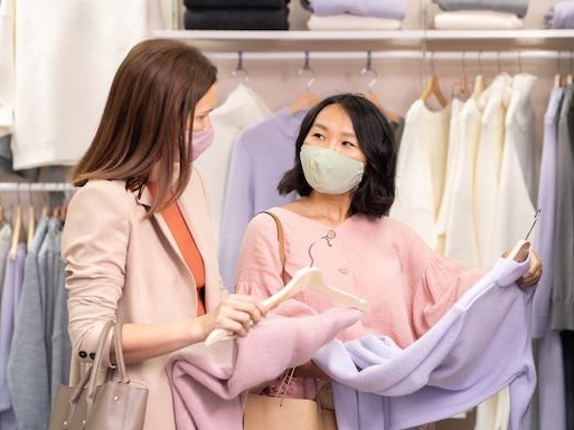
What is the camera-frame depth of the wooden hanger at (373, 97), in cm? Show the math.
Edges: (367, 51), (400, 123)
Physical size across the line of sight: about 30.8 cm
Apparent size = sqrt((400 - 367)^2 + (123 - 51)^2) = 79 px
Focal length: about 960 px
Depth = focal length * physical size / apparent size = 960 * 30.8 / 79 = 374.3 cm
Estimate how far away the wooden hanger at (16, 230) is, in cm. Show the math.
Edges: (20, 206), (12, 259)
Physical size across the line of sight: about 20.1 cm
Apparent size = sqrt((20 - 12)^2 + (259 - 206)^2) = 54 px
Depth = focal length * physical size / apparent size = 960 * 20.1 / 54 = 357.3 cm
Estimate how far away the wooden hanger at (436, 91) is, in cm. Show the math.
Edges: (437, 76), (425, 103)
Physical size across the line of sight: about 11.2 cm
Apparent size = sqrt((437 - 425)^2 + (103 - 76)^2) = 30 px
Depth = focal length * physical size / apparent size = 960 * 11.2 / 30 = 358.4 cm
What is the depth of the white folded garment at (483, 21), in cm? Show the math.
Edges: (433, 19), (522, 19)
Physical size across the line of sight: about 33.7 cm
Apparent size = 522 - 433 = 89 px
Depth = focal length * physical size / apparent size = 960 * 33.7 / 89 = 363.5 cm
